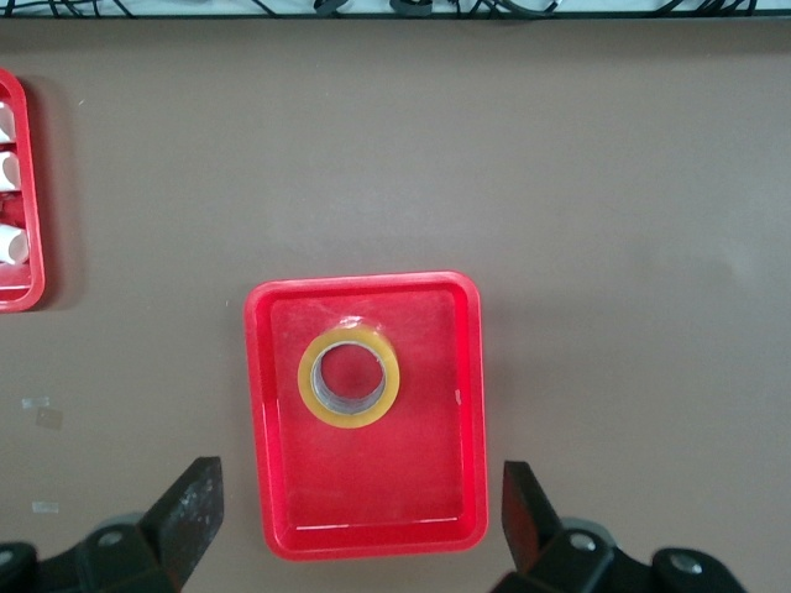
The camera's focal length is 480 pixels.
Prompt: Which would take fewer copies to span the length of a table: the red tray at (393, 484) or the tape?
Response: The red tray

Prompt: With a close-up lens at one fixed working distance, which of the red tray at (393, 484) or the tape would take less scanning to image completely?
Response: The tape

